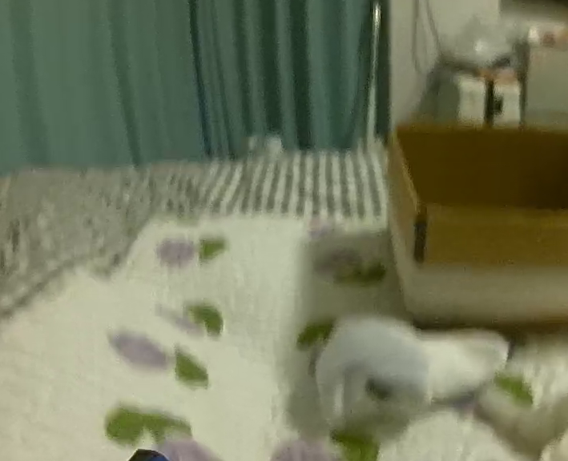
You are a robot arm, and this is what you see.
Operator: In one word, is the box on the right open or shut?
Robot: Open
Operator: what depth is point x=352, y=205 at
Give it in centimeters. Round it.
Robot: 57 cm.
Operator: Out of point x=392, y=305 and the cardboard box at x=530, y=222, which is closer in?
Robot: The cardboard box at x=530, y=222.
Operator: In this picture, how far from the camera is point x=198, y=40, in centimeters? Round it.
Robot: 221 cm.
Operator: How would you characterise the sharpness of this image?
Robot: Noticeably blurry.
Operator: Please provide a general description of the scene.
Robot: A pale cloth patterned with purple and green shapes covers a broad surface, on which a white, soft-looking object rests near a box with brown upper sides. A checked fabric lies farther back, with teal curtains behind it. Some indistinct items are visible in the background at the upper right.
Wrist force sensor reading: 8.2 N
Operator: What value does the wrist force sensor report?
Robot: The wrist force sensor reports 8.2 N.
